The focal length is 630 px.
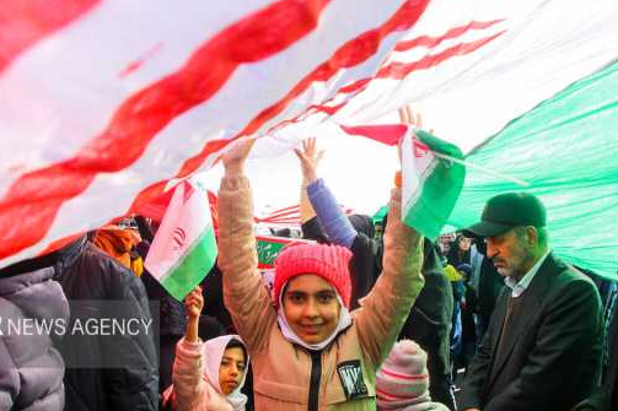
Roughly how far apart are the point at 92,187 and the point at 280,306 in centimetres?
84

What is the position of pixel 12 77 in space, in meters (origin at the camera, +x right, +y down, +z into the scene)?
(-0.37, -0.16, 0.78)

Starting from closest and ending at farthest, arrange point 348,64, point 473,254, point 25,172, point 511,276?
point 25,172, point 348,64, point 511,276, point 473,254

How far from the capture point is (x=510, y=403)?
2346 mm

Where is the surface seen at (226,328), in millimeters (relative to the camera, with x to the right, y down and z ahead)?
(-466, 694, 3585)

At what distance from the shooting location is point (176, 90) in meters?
1.03

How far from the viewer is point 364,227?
4.30 meters

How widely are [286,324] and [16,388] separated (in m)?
0.71

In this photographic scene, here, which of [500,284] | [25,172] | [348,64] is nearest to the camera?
[25,172]

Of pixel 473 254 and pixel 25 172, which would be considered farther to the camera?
pixel 473 254

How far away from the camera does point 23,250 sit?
1.18 metres

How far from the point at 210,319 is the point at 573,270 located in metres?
1.88

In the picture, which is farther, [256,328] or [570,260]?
[570,260]

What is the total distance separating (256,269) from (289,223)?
507 cm

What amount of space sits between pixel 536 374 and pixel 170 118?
1805 mm

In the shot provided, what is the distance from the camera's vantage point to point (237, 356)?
246cm

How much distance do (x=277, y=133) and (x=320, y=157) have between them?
80cm

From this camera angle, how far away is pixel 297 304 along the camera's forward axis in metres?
1.78

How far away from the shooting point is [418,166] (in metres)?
1.51

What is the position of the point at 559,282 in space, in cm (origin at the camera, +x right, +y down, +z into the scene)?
(93, 29, 243)

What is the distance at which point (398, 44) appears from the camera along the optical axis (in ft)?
5.29

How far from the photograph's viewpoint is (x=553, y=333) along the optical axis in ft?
7.76

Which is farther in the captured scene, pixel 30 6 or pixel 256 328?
pixel 256 328
